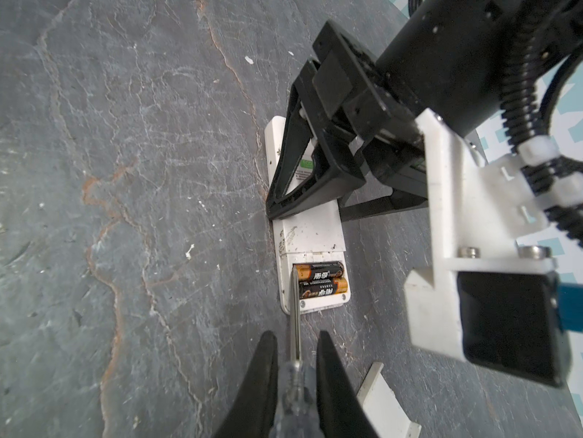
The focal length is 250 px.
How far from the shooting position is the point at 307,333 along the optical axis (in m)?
0.17

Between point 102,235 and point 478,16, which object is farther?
point 102,235

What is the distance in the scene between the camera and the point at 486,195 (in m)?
0.09

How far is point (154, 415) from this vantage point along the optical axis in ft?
0.39

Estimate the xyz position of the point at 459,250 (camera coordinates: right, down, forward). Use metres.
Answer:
(0.065, 0.011, 0.093)

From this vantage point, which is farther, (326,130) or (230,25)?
(230,25)

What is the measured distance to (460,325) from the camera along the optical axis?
90mm

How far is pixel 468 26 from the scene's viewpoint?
0.283 feet

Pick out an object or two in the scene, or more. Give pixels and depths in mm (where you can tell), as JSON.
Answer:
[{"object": "small white cover", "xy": [381, 398], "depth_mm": 187}, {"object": "clear-handled screwdriver", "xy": [295, 391]}]

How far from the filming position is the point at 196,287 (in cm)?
14.1

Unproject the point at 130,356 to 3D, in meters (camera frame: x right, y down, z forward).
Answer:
(-0.075, 0.059, 0.118)

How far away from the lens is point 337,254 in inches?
7.27

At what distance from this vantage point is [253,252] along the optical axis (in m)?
0.17

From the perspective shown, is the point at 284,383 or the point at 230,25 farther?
the point at 230,25

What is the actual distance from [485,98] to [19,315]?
0.21m

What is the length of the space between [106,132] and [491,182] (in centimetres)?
18.9

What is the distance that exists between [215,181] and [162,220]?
4.1 cm
